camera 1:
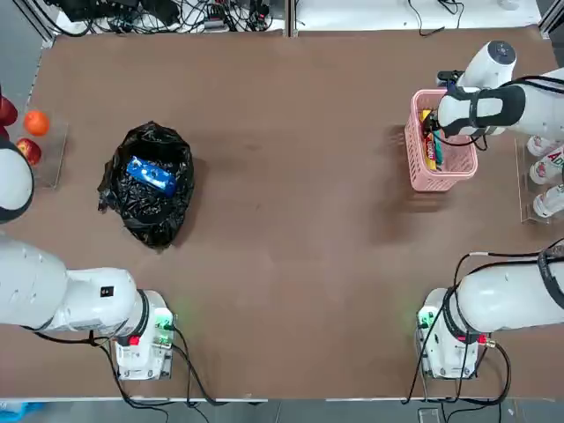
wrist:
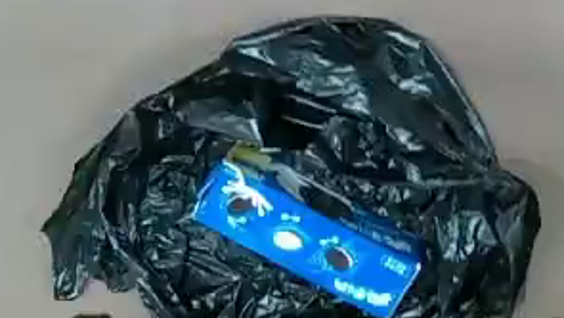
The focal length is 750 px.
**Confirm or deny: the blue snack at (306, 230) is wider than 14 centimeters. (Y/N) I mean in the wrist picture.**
N.

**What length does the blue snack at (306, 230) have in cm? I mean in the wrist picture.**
Somewhere around 17.6 centimeters.

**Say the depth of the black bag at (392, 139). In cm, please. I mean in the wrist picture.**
The depth is 52.3 centimeters.

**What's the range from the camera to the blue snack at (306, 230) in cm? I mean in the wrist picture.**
Its depth is about 57.1 centimeters.

